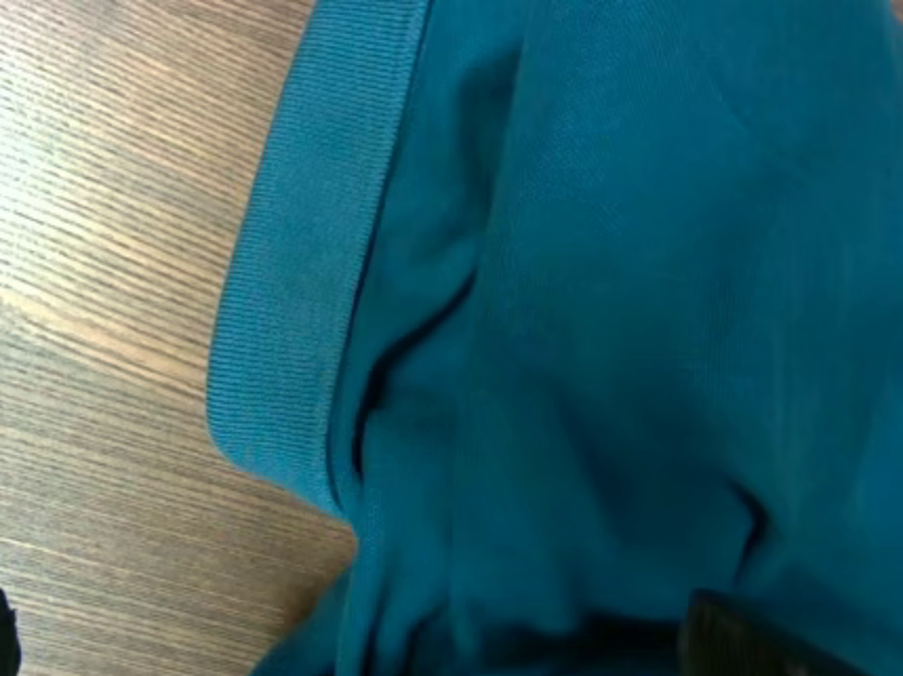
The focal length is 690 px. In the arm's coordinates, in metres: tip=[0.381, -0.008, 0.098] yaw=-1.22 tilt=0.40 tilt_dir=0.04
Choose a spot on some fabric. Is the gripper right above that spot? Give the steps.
Fabric: at (588, 228)
Spot straight below the gripper: (309, 490)
Error right in the image ~ 0.069 m
Error up in the image ~ 0.067 m
Image right, in the arm's axes = (cos(yaw), sin(yaw)) = (cos(-1.22), sin(-1.22)) = (0.344, -0.939)
Image up, in the arm's axes = (-sin(yaw), cos(yaw)) = (0.939, 0.344)
Move = error right * image right + error up * image up = 0.069 * (0.344, -0.939) + 0.067 * (0.939, 0.344) = (0.087, -0.042) m
New position = tip + move = (0.381, -0.008) + (0.087, -0.042) = (0.468, -0.050) m
Distance to move = sqrt(0.087**2 + (-0.042)**2) = 0.097 m
Lined up (within 0.02 m)? 0.097 >= 0.02, so no
